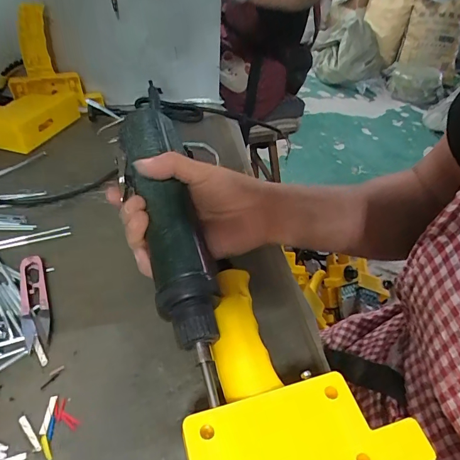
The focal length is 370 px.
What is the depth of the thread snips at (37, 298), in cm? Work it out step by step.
Edges: (41, 258), (44, 351)
True size across the view ~ 8.1 cm
Size in the image = sqrt((44 - 41)**2 + (351 - 258)**2) = 93 px
Depth = focal length * true size / size in the image = 370 * 8.1 / 93 = 32.2 cm
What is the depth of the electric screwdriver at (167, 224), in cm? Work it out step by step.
Edges: (138, 109), (215, 407)
True size across the view ~ 23.1 cm
Size in the image = sqrt((215 - 138)**2 + (407 - 109)**2) = 308 px
Depth = focal length * true size / size in the image = 370 * 23.1 / 308 = 27.8 cm
